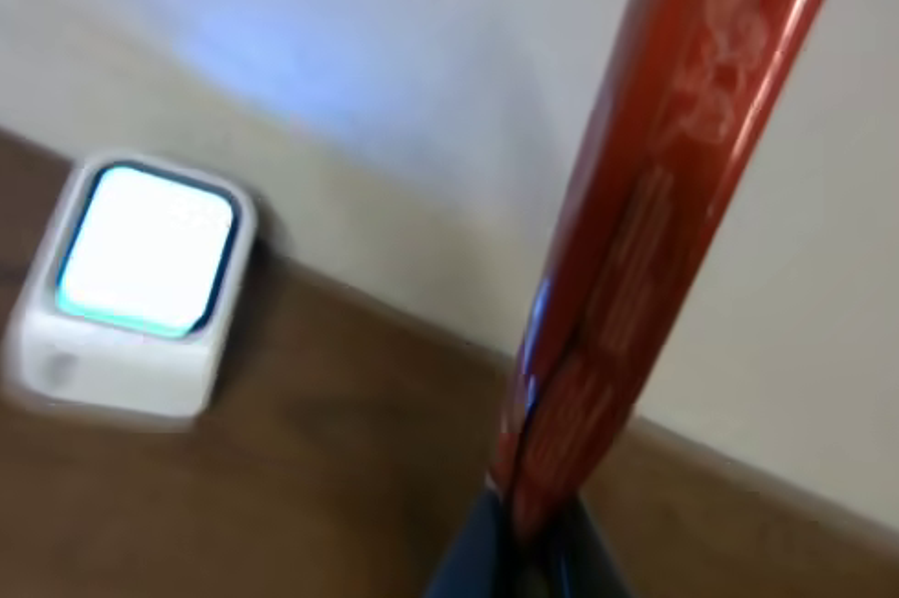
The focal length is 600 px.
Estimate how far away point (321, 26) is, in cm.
28.2
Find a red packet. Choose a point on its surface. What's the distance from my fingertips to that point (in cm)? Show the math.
Where the fingertips would meet: at (518, 538), depth ≈ 9.5 cm
Red packet: at (705, 48), depth ≈ 6.0 cm
Ahead = object depth − fingertip depth = 6.0 − 9.5 = -3.5 cm
Right of the fingertips ≈ 1.9 cm
Down from the fingertips ≈ -6.3 cm
Total distance = √(ahead² + right² + down²) = √((-3.5)² + 1.9² + (-6.3)²) = 7.5 cm
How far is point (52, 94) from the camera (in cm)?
33.8
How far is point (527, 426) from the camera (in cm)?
8.1
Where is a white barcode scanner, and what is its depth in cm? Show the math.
Pixel: (123, 312)
Edges: (95, 408), (165, 161)
Apparent size = √((165 − 95)² + (408 − 161)²) = 257 px
Actual size ≈ 13.4 cm
Distance from the camera = focal length × actual size ÷ apparent size = 600 × 13.4 ÷ 257 = 31.3 cm
